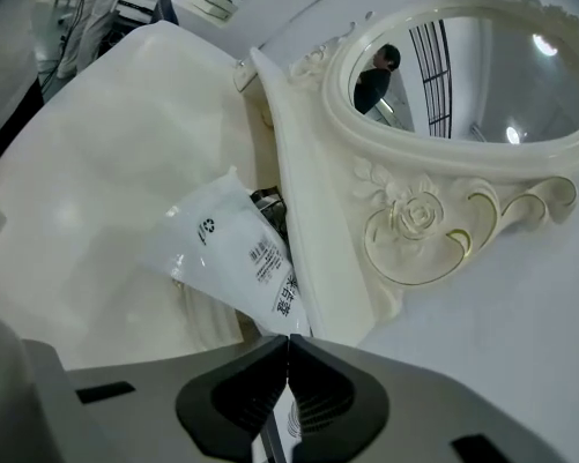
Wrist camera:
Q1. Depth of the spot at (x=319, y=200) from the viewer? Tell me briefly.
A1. Around 0.229 m.

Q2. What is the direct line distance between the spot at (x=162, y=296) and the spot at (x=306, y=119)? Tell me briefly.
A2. I'd say 0.405 m.

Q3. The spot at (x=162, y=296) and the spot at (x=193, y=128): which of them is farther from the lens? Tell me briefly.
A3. It's the spot at (x=193, y=128).

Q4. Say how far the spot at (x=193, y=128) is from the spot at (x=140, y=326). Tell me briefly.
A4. About 0.273 m.

